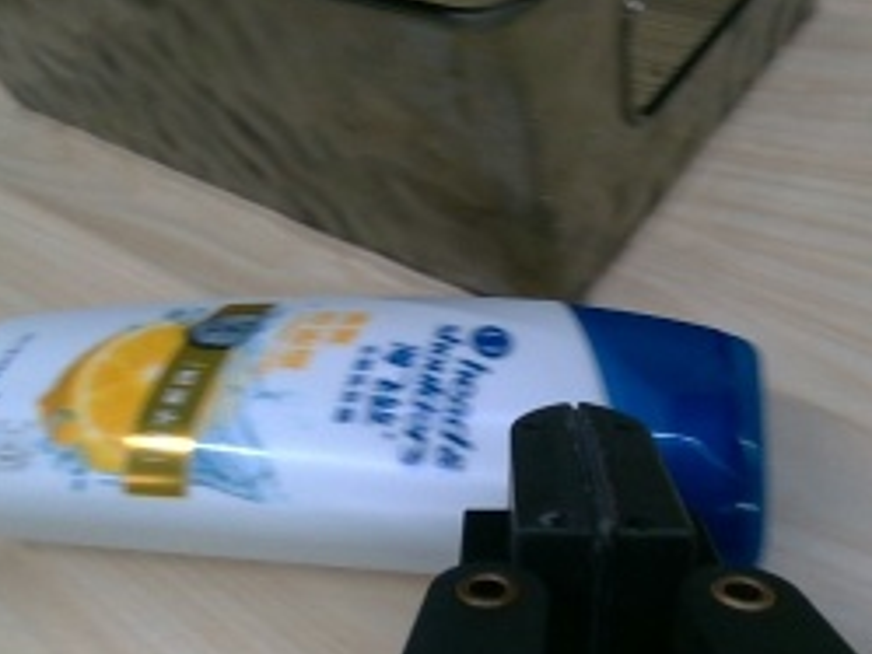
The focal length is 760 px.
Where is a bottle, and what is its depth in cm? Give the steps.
Location: (271, 431)
Edge pixels: (330, 299), (330, 561)
Span in pixels = 561 - 299 = 262 px
Real span: about 5.2 cm
Distance from the camera = focal length * real span / span in pixels = 760 * 5.2 / 262 = 15.1 cm
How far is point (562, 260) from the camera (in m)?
0.17
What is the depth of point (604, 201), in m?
0.17
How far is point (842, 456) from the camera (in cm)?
15.0
